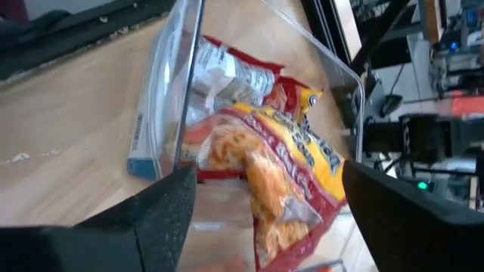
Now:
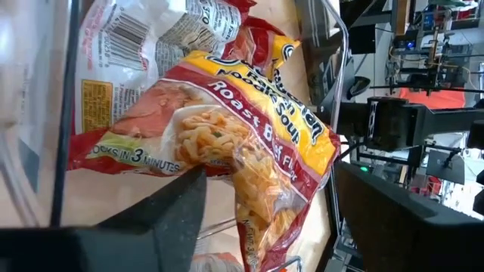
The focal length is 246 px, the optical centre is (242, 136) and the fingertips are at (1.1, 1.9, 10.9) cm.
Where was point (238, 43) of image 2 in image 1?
[273, 95]
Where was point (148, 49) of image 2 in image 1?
[209, 102]
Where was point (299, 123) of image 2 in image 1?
[315, 152]
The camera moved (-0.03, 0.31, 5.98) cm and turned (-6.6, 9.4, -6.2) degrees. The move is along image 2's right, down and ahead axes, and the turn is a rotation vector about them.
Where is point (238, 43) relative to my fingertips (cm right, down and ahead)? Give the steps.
In image 1: (273, 95)
Lens distortion: small
Corrected for the turn = (273, 95) rotated by (6.6, -9.4, 6.2) degrees = (239, 67)
Shift in y = 67 - 43 = 24 px
Pixels from centre = 67 - 136 = -69 px
Depth = (focal length * move down - pixels from centre * move ahead) / shift = (246 * 0.31 - (-69) * 5.98) / 24 = (76.26 - (-412.62)) / 24 = 488.88 / 24 = 20.4 cm
Right of the camera = (x - centre x) * depth / focal length = (238 - 242) * 20.4 / 246 = -0.3 cm
Down from the camera = (y - centre y) * depth / focal length = (43 - 136) * 20.4 / 246 = -7.7 cm
Offset = (right, down, depth) - fingertips = (-0.3, -7.7, 20.4) - (1.1, 1.9, 10.9) = (-1.4, -9.6, 9.5) cm
Would the fingertips close on that exact spot? no
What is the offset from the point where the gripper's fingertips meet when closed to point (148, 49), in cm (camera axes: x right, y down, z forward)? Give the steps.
In image 1: (209, 102)
Lens distortion: small
Corrected for the turn = (209, 102) rotated by (6.6, -9.4, 6.2) degrees = (171, 65)
Shift in x = 171 - 148 = 23 px
Pixels from centre = 171 - 242 = -71 px
Depth = (focal length * move right - pixels from centre * move ahead) / shift = (246 * (-0.03) - (-71) * 5.98) / 23 = (-7.38 - (-424.58)) / 23 = 417.2 / 23 = 18.1 cm
Right of the camera = (x - centre x) * depth / focal length = (148 - 242) * 18.1 / 246 = -6.9 cm
Down from the camera = (y - centre y) * depth / focal length = (49 - 136) * 18.1 / 246 = -6.4 cm
Offset = (right, down, depth) - fingertips = (-6.9, -6.4, 18.1) - (1.1, 1.9, 10.9) = (-8.0, -8.3, 7.2) cm
Would the fingertips close on that exact spot? no
